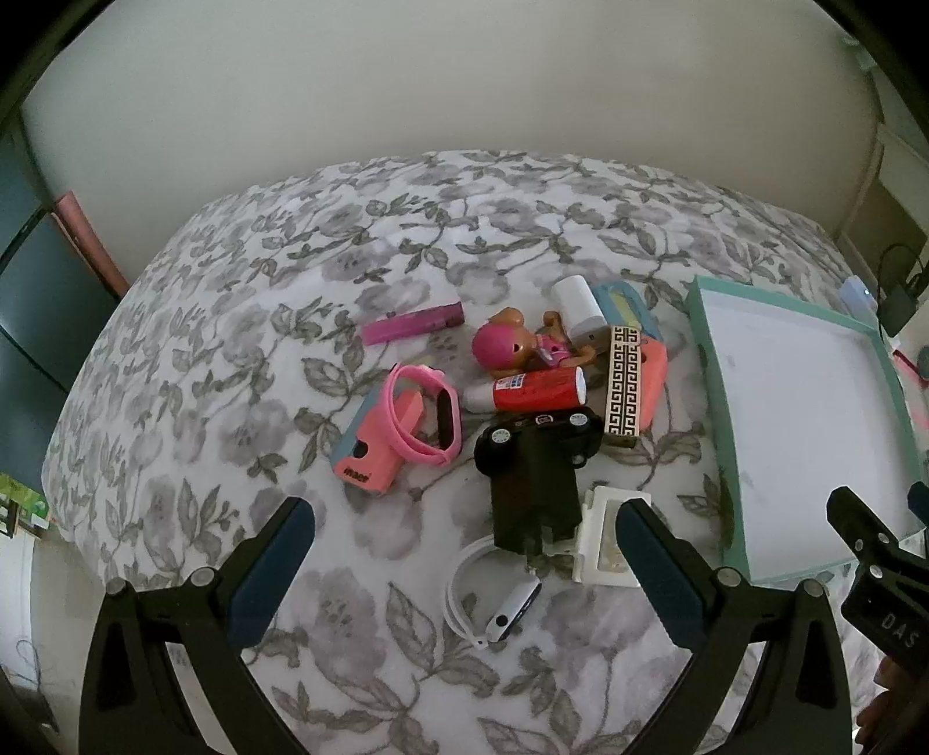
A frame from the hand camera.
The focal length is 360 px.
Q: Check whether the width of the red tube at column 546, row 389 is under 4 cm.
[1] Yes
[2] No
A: [1]
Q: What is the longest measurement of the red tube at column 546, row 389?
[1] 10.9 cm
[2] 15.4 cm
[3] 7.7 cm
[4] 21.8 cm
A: [3]
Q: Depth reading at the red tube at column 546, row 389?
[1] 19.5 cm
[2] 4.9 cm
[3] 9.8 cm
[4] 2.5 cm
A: [1]
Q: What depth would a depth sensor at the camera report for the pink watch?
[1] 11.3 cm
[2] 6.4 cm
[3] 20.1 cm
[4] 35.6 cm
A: [3]
